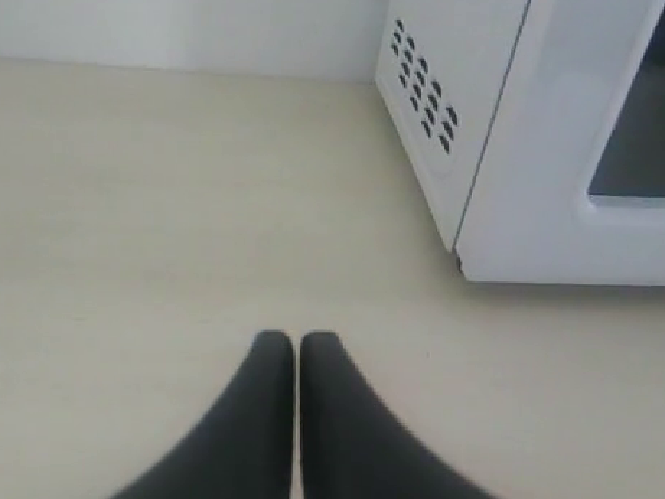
Does the point at (179, 173) lie beyond 40 centimeters of the camera? Answer yes or no.
Answer: Yes
camera to the point at (263, 408) distance pls
Answer in cm. No need to be exact. Number only.
Answer: 9
Looking at this photo, is the point at (544, 348) or the point at (183, 51) farther from where the picture was taken?
Answer: point at (183, 51)
How long would a straight line from the point at (179, 173) to the point at (645, 172) be? Answer in cm. No need to be exact. Number only.
Answer: 30
